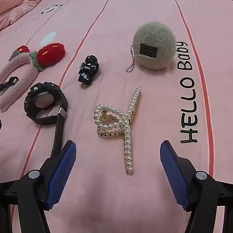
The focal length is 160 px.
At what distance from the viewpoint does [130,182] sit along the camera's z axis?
0.541 ft

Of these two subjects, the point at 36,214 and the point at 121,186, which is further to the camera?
the point at 121,186

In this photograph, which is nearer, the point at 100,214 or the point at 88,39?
the point at 100,214

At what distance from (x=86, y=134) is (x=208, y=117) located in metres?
0.165

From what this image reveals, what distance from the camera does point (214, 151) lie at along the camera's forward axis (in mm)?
158

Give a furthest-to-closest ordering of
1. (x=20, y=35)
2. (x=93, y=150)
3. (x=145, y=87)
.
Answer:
1. (x=20, y=35)
2. (x=145, y=87)
3. (x=93, y=150)

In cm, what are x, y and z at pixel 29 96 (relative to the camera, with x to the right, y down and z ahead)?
(-13.3, -3.0, 21.1)

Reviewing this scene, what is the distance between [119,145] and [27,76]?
236 millimetres

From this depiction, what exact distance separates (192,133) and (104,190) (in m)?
0.126

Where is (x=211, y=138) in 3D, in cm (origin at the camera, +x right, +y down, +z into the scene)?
(11.7, 2.9, 16.7)

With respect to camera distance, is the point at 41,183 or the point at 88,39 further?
the point at 88,39

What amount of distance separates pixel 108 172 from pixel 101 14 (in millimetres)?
449

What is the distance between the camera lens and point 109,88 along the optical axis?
23.8 cm

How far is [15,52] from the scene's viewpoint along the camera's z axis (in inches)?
12.86

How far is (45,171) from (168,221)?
135mm

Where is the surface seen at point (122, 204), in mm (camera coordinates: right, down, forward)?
(6, 97, 153)

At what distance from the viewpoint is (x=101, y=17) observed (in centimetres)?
39.4

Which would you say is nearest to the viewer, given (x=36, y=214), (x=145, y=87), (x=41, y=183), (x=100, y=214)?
(x=36, y=214)

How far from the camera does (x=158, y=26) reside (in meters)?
0.184

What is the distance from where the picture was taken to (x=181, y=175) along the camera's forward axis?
0.261ft

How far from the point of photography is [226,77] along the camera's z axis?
20.0 cm

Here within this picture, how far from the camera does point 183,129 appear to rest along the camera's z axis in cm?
18.3

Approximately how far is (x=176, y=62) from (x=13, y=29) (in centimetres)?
86.8
